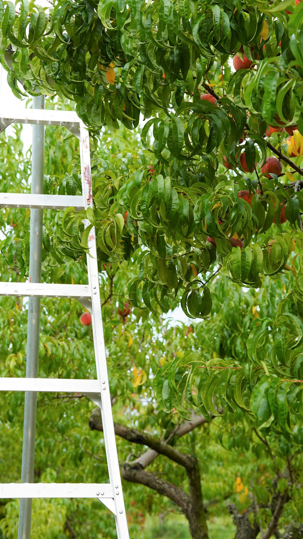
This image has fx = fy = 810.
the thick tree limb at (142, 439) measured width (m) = 0.07
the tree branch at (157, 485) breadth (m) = 0.08
